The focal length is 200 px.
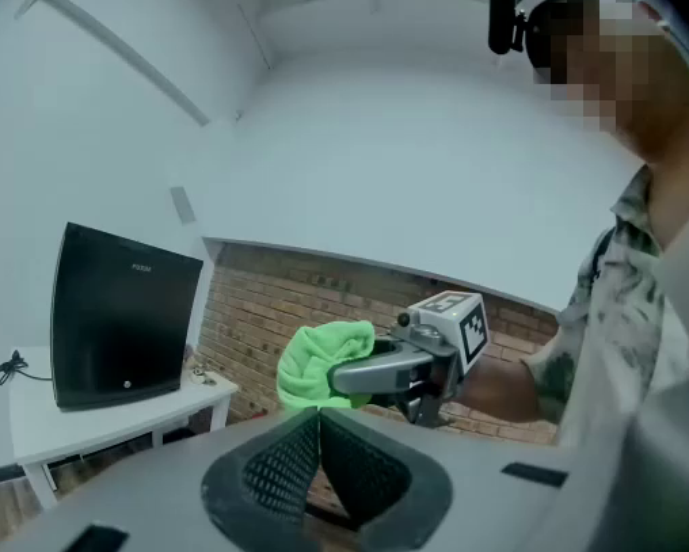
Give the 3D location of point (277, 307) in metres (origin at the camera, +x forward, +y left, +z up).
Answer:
(0.985, 0.338, -0.155)

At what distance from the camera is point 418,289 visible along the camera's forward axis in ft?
2.935

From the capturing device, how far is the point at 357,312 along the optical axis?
0.920m

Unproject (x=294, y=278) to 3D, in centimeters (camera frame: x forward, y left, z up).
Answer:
(99.5, 24.5, -1.1)

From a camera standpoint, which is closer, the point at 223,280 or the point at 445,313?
the point at 445,313

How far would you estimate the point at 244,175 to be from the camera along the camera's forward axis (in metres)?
1.020

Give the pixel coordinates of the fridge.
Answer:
[121, 315]

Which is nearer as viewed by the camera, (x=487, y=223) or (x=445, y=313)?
(x=445, y=313)

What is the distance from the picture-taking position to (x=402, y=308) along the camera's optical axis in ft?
2.926

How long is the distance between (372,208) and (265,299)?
67.9 cm

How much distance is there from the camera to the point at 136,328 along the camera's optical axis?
379 millimetres

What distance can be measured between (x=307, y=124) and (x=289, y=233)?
2.184 ft

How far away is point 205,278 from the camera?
1057 millimetres

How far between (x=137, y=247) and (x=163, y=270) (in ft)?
0.334

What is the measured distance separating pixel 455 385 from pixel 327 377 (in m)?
0.142

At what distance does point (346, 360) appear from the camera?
17.7 centimetres

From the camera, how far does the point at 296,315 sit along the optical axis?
962mm

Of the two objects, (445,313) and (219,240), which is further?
(219,240)
